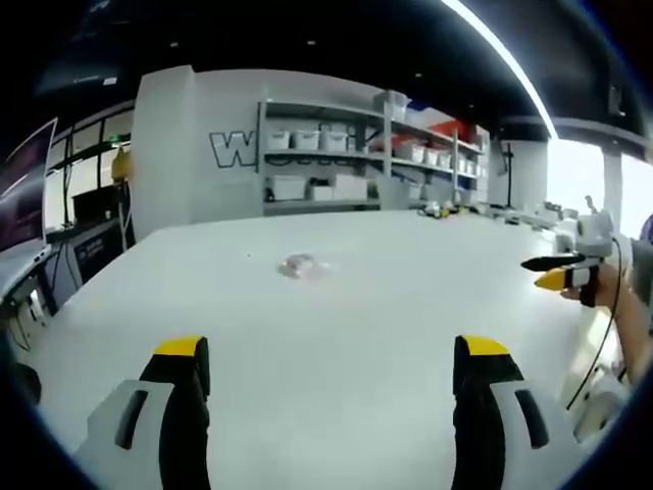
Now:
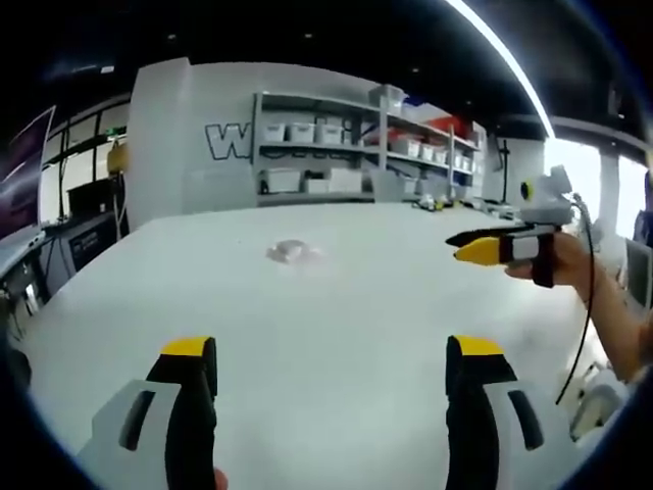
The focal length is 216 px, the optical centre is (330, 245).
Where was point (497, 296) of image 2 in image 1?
[504, 304]
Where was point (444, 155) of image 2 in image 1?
[448, 160]
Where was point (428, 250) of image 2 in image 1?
[435, 258]
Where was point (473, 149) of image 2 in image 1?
[477, 153]
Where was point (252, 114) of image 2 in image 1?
[256, 122]
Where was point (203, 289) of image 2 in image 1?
[212, 302]
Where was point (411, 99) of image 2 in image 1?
[415, 104]
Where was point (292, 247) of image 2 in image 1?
[301, 261]
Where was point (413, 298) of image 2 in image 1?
[422, 309]
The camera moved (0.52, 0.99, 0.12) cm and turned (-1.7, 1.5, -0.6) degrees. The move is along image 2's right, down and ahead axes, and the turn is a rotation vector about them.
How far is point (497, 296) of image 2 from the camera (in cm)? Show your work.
Same point in image 1: (504, 304)
Lens distortion: too large to triangulate
Depth by eye ≈ 29.2 cm
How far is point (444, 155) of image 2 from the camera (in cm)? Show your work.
Same point in image 1: (448, 160)
Lens distortion: too large to triangulate
Depth by eye ≈ 297.3 cm
